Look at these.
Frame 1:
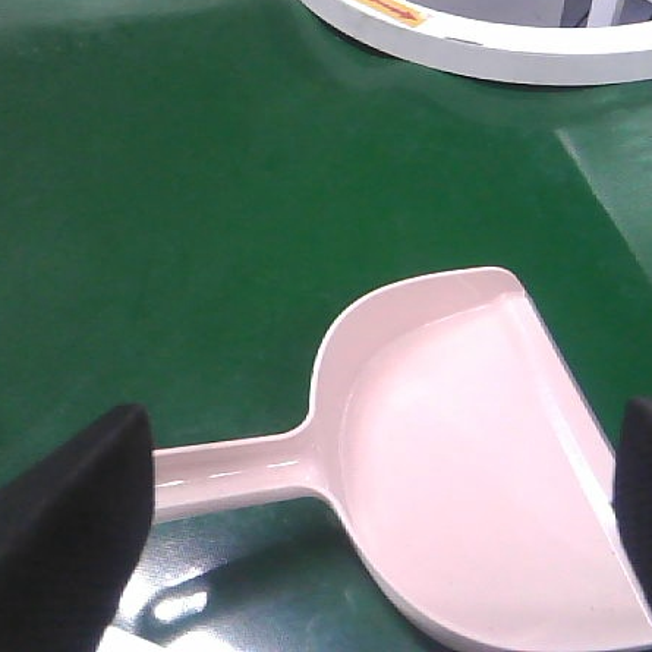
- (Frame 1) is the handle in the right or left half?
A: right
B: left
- B
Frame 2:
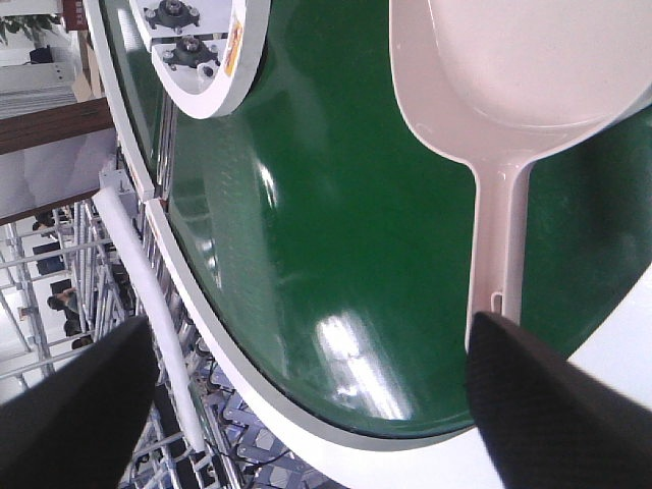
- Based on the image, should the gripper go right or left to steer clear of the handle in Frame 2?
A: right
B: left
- B
